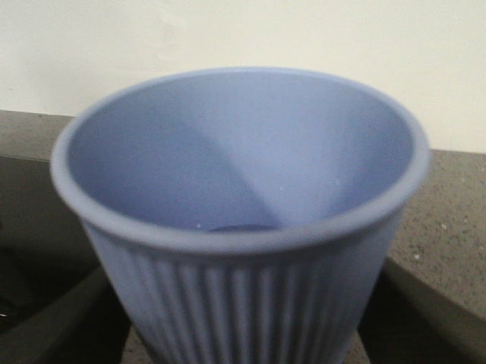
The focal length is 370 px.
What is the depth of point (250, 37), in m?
0.344
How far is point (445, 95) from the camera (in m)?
0.329
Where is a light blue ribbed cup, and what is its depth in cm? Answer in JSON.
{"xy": [306, 159], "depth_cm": 12.3}
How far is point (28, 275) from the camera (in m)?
0.214
